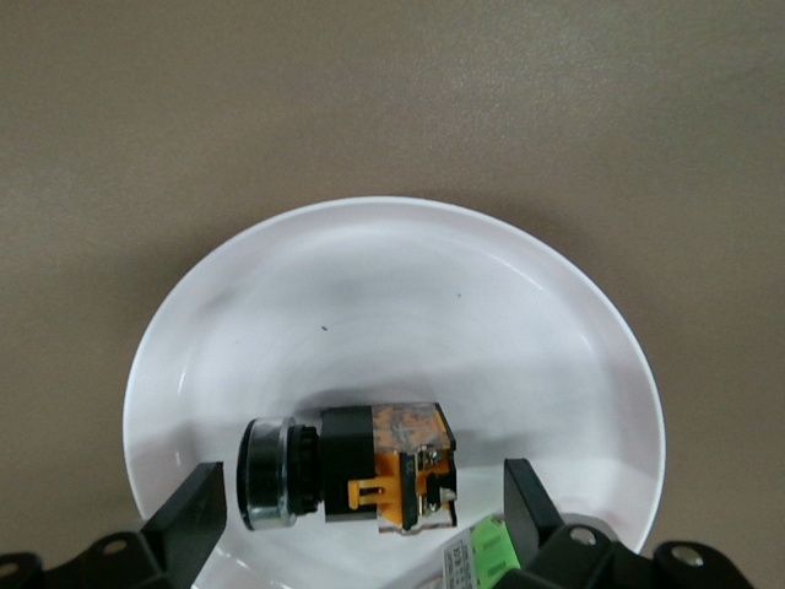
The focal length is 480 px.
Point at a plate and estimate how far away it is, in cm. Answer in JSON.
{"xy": [372, 300], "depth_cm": 16.6}
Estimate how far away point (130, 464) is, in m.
0.167
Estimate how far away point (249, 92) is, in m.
0.155
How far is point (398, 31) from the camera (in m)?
0.147
